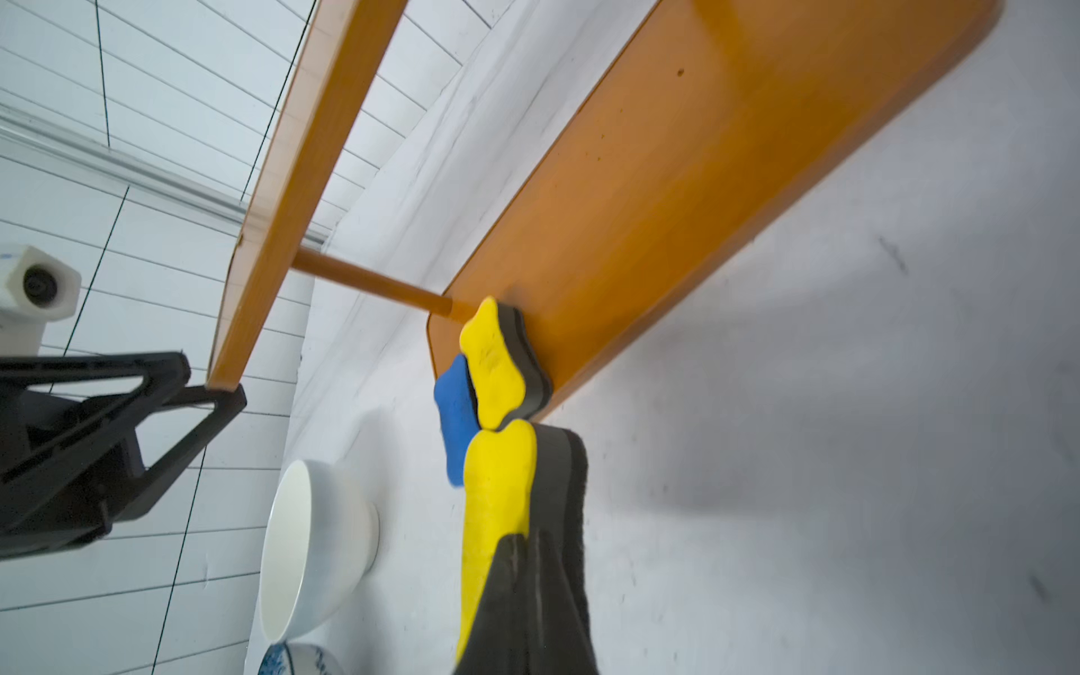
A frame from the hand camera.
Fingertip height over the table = 8.2 cm
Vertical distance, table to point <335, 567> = 4.1 cm
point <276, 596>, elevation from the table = 5.4 cm
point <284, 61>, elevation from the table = 14.1 cm
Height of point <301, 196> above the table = 13.7 cm
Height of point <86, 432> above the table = 17.7 cm
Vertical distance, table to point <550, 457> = 8.2 cm
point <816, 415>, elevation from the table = 0.0 cm
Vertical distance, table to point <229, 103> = 17.8 cm
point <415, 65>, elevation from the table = 3.1 cm
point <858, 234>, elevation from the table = 0.0 cm
